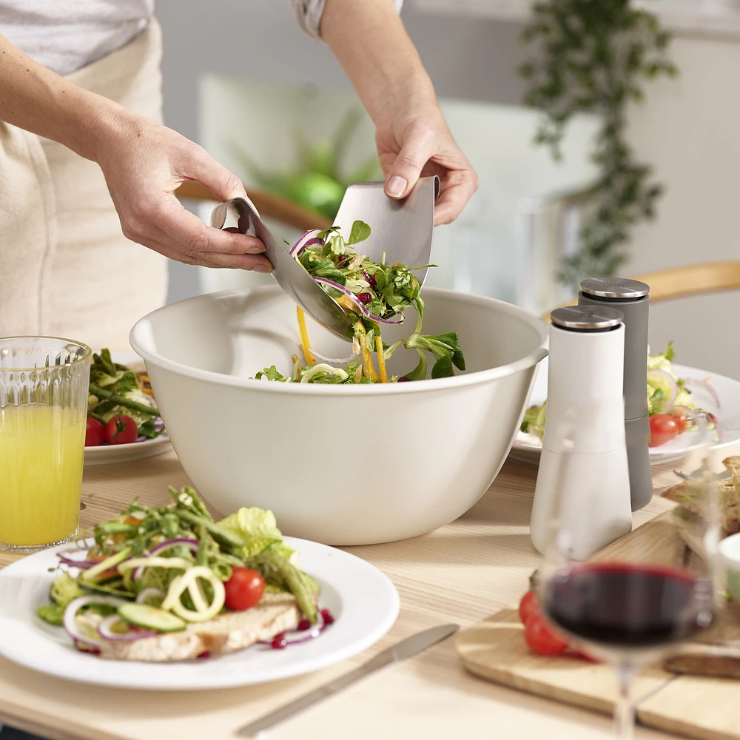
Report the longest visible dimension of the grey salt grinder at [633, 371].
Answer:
0.160 meters
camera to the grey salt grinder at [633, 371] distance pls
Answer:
1.088 meters
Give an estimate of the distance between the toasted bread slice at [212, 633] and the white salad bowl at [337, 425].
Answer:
0.174 meters
